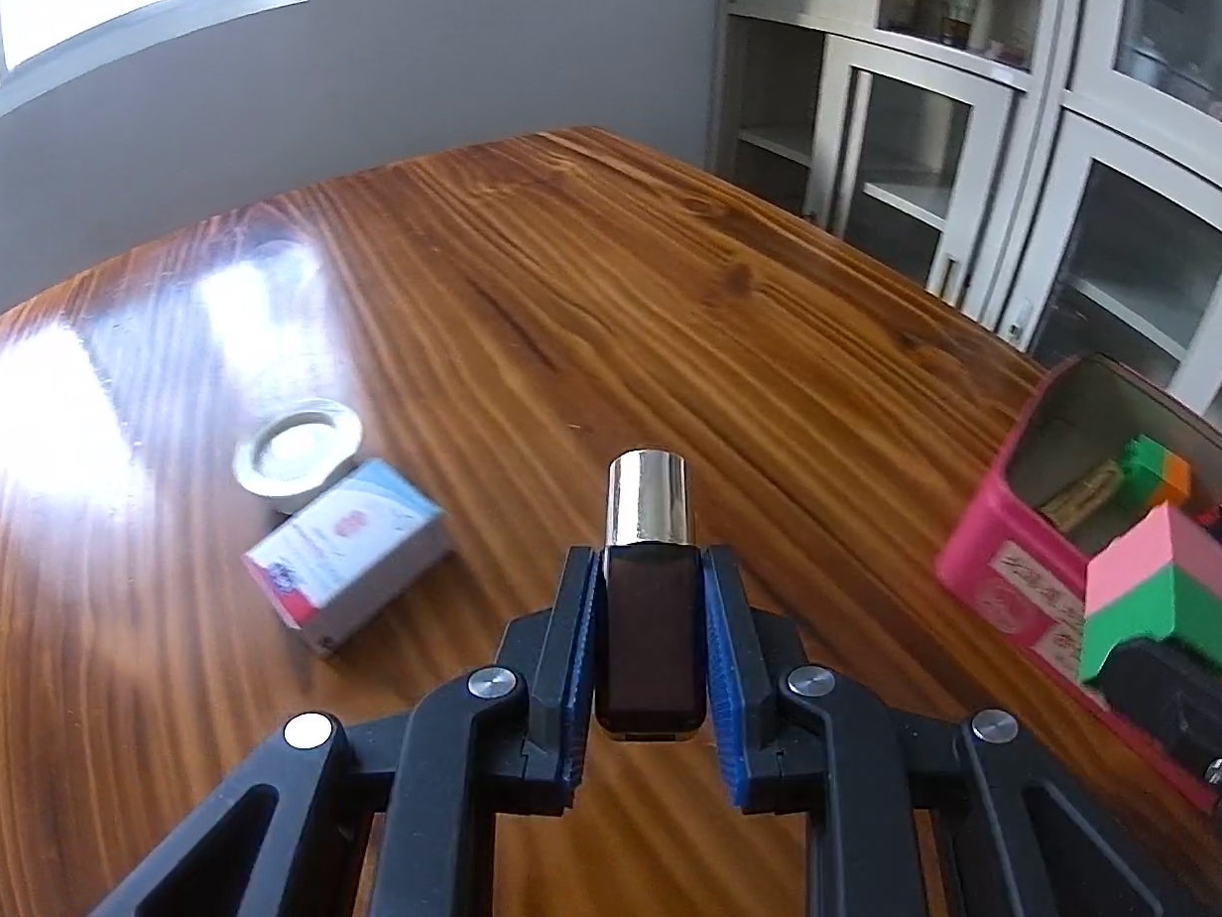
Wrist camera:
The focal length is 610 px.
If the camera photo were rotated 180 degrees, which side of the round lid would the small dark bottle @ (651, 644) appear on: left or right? left
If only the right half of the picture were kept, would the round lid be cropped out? yes
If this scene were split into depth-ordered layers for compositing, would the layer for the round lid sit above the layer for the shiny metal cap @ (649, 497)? no
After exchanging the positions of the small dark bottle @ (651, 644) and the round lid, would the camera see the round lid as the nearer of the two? yes
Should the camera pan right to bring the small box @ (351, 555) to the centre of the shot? no
